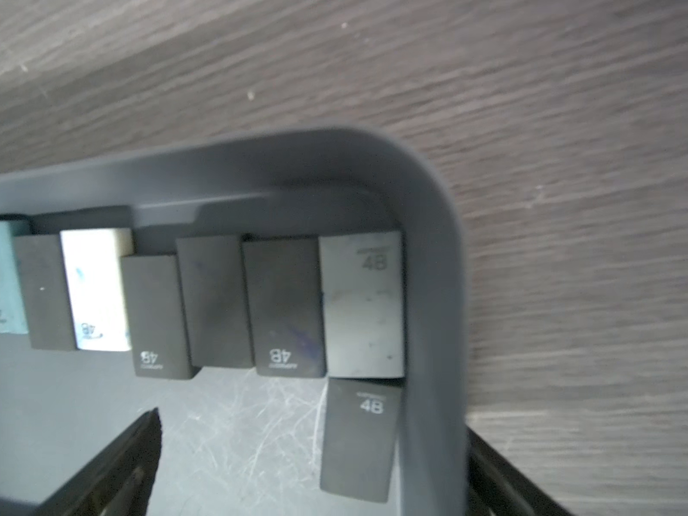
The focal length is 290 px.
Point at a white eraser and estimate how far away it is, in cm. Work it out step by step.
Position in the image: (92, 248)
Edges: (96, 229), (100, 350)
Size in pixels = sqrt((100 - 96)^2 + (350 - 229)^2) = 121 px
True size ≈ 4.6 cm
Depth = focal length * true size / size in pixels = 290 * 4.6 / 121 = 11.0 cm
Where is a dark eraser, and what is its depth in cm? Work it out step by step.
Position in the image: (281, 262)
Edges: (280, 239), (289, 376)
Size in pixels = sqrt((289 - 280)^2 + (376 - 239)^2) = 137 px
True size ≈ 4.5 cm
Depth = focal length * true size / size in pixels = 290 * 4.5 / 137 = 9.5 cm
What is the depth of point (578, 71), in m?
0.077
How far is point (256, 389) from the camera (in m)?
0.119
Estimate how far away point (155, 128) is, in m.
0.107
